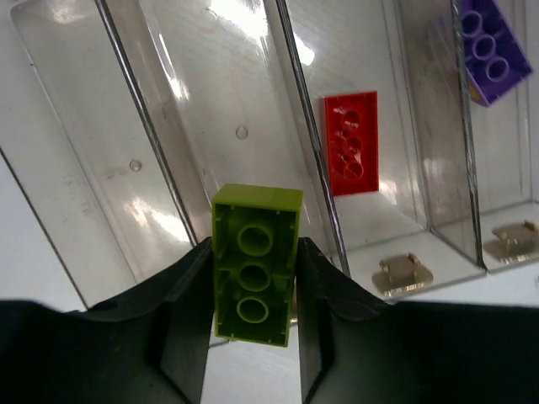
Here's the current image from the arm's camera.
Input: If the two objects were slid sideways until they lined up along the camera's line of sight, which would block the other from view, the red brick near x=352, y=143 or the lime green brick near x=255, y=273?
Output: the lime green brick
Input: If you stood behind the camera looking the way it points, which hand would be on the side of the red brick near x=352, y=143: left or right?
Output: right
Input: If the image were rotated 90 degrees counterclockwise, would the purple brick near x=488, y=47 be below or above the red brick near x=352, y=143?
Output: above
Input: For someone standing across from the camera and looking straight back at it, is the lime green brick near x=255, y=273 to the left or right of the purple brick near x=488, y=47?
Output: right
